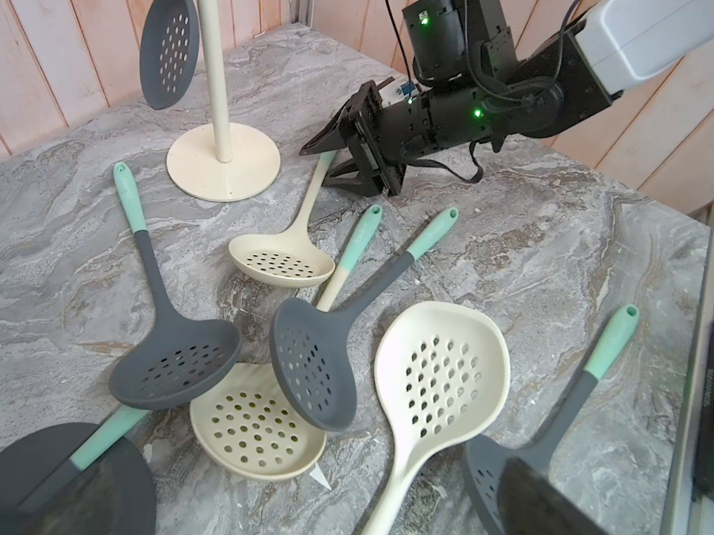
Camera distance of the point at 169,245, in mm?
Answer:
Around 384 mm.
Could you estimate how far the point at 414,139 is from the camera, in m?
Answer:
Around 0.387 m.
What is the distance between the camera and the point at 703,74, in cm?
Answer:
Around 53.4 cm.
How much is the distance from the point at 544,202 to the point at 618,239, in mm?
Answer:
Around 90 mm.
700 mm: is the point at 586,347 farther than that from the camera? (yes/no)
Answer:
No.
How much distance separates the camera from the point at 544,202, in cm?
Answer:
Around 53.3 cm.
